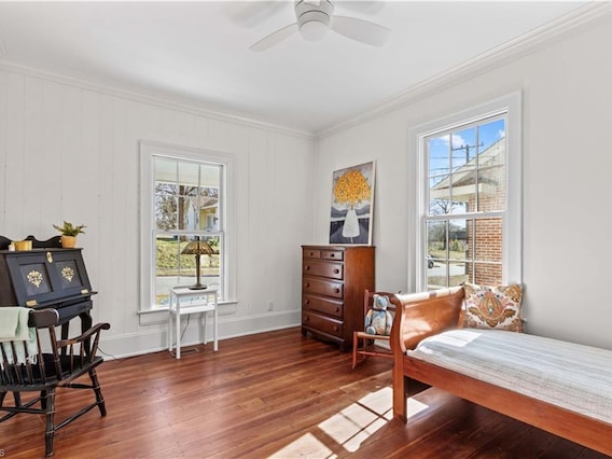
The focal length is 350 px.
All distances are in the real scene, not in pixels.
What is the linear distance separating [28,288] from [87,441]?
1.13m

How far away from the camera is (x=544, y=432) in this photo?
222 cm

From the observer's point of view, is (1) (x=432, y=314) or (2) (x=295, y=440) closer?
(2) (x=295, y=440)

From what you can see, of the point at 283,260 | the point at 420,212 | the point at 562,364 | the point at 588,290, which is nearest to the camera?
the point at 562,364

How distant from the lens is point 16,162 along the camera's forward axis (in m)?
3.04

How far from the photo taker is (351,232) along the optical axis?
4.31m

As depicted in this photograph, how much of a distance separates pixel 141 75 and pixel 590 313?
4121mm

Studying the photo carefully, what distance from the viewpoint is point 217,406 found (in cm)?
252

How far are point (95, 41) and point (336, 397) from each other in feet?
11.0

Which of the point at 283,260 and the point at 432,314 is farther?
the point at 283,260

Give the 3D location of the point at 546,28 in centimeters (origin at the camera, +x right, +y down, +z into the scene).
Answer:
(173, -145, 251)

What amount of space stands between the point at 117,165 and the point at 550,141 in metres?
3.85

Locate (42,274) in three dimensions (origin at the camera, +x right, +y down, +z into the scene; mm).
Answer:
(-1977, 336, 2593)

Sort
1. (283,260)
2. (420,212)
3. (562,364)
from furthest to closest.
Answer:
1. (283,260)
2. (420,212)
3. (562,364)

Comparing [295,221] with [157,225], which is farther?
[295,221]

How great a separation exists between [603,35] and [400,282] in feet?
8.28

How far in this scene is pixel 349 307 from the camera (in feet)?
12.5

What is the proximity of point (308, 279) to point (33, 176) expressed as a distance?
298 cm

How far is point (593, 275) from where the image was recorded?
7.70ft

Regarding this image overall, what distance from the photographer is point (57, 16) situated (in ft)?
7.92

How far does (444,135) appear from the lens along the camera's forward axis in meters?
3.38

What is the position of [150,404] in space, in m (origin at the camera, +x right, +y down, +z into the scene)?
(-1.14, 1.29, 2.54)

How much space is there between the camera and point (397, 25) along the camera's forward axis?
8.18 feet
